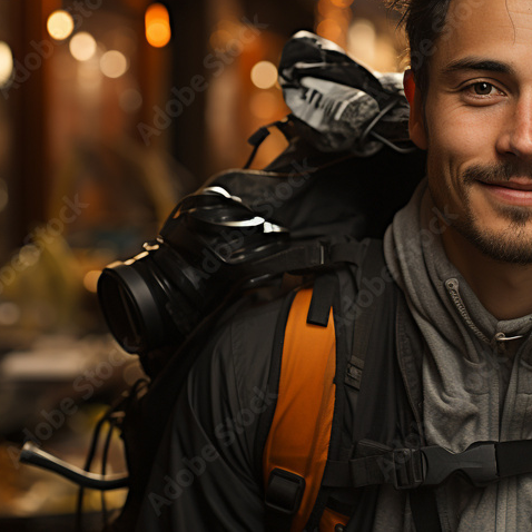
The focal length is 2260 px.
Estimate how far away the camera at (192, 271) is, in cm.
155.5
